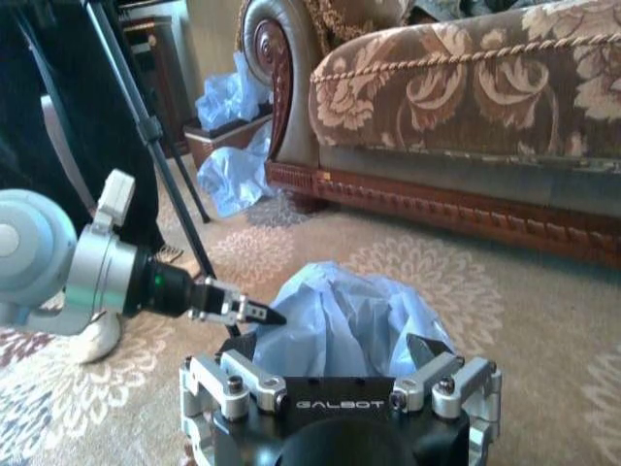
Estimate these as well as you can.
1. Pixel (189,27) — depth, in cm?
235.5 centimetres
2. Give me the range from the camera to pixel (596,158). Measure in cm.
57.1 centimetres
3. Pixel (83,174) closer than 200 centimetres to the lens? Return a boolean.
true
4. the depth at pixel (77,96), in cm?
83.8 centimetres
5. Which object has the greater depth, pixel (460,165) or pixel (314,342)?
pixel (460,165)
